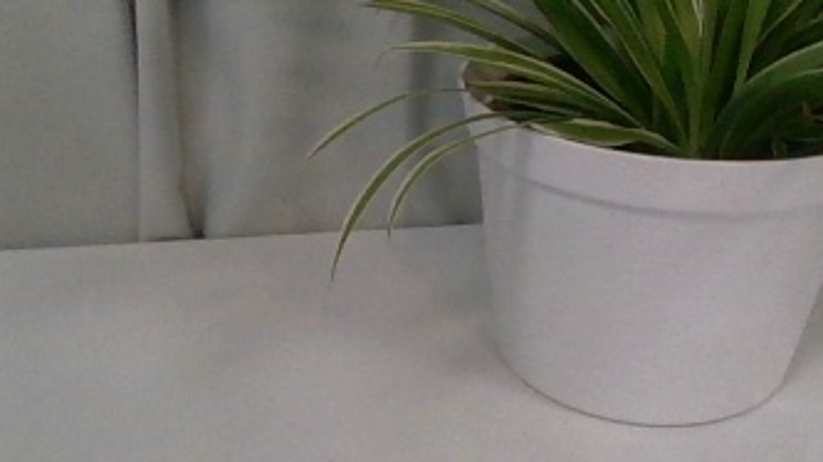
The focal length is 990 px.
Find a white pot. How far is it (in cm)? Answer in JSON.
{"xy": [663, 268], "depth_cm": 37.9}
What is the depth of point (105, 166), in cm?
54.9
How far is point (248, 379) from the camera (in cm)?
46.4
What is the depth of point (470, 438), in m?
0.42
